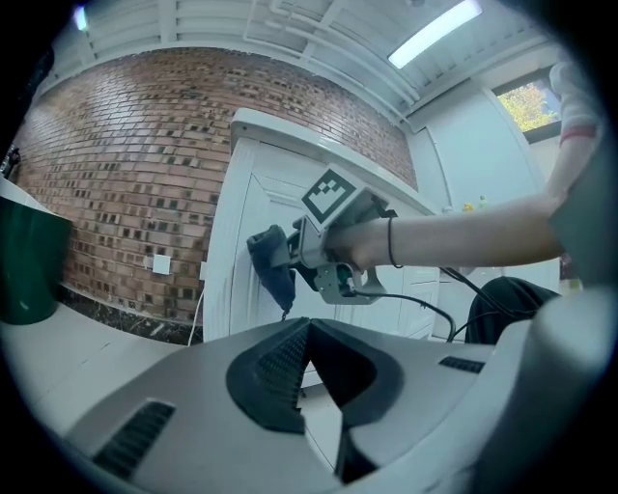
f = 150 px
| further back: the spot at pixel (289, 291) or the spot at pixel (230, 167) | spot at pixel (230, 167) |
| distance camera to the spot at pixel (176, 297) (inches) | 21.4 |
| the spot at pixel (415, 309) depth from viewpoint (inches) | 20.4 |
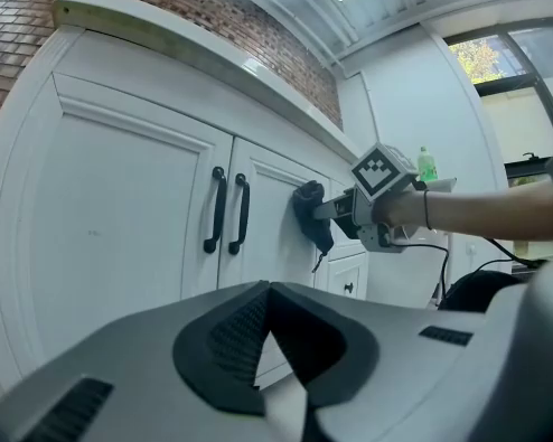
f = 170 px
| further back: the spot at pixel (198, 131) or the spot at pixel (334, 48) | spot at pixel (334, 48) |
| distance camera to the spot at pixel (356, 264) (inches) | 23.0 |
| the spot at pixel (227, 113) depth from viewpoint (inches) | 9.7 |
